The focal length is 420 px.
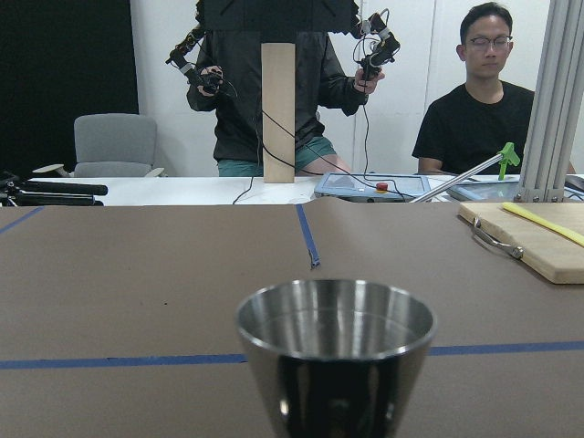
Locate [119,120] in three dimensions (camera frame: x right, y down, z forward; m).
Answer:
(-0.887, -0.517, 2.181)

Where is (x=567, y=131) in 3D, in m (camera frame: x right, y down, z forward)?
(0.425, -0.139, 0.654)

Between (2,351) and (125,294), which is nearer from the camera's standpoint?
(2,351)

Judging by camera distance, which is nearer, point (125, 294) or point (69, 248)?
point (125, 294)

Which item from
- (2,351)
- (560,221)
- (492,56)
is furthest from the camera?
(492,56)

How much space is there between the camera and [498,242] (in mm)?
528

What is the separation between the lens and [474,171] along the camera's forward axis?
1.167 metres

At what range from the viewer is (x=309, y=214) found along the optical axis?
63.6cm

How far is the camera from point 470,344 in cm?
32.6

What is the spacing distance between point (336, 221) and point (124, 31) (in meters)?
2.075

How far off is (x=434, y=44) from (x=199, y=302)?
252.6cm

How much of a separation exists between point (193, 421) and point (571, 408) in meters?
0.232

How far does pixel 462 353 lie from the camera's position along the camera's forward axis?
315 mm

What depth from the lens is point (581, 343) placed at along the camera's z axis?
1.073ft

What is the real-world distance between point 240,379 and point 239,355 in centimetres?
2.6

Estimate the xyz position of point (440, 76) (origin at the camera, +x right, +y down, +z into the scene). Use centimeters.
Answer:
(87.9, -86.5, 252.6)

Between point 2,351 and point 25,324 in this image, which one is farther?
point 25,324

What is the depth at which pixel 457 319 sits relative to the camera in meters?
0.359

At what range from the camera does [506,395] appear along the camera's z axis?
0.893 feet

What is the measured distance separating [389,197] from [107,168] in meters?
1.688

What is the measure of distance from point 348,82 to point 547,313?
50.93 inches

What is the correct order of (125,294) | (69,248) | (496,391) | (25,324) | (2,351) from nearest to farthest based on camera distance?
(496,391), (2,351), (25,324), (125,294), (69,248)

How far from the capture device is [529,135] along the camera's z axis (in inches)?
26.51
